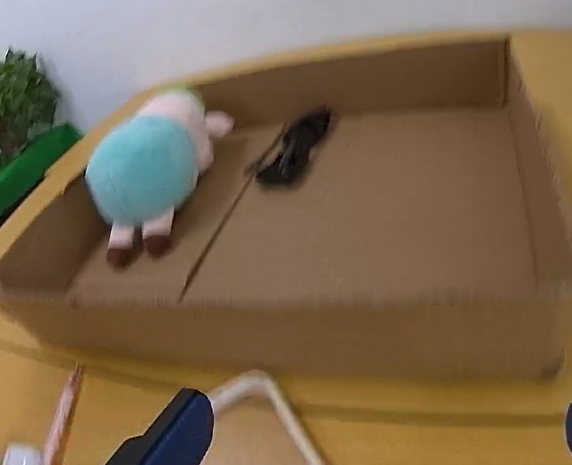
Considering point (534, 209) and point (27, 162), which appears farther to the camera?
point (27, 162)

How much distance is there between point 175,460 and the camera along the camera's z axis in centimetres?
8.6

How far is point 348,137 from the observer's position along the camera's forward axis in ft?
1.40

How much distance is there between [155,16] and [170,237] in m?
0.78

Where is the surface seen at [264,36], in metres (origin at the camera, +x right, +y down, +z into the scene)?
(-0.066, -0.429, 0.874)

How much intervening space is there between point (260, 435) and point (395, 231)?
0.17 metres

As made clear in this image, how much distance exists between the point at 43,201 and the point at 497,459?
0.74 meters

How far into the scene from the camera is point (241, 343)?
208 mm

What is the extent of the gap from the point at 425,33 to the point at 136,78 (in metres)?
0.73

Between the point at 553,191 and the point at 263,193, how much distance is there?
0.27 m

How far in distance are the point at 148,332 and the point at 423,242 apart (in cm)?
18.5

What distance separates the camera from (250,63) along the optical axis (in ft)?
2.92

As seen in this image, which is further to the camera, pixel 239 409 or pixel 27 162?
pixel 27 162

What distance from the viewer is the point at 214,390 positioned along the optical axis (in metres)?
0.24

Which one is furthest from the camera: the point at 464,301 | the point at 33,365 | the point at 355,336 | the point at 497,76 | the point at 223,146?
the point at 223,146

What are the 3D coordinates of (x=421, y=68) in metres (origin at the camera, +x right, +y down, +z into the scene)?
(0.132, -0.173, 0.402)

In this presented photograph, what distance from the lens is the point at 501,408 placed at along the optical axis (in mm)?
174

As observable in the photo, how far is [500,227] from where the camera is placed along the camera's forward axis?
26.5 centimetres

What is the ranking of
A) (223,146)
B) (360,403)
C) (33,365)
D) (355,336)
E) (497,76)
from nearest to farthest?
1. (355,336)
2. (360,403)
3. (33,365)
4. (497,76)
5. (223,146)

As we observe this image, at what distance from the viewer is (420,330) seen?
0.529ft

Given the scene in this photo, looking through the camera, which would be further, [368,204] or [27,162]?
[27,162]

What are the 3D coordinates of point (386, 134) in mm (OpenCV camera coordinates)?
(98, -99, 410)

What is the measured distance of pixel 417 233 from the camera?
0.29 m
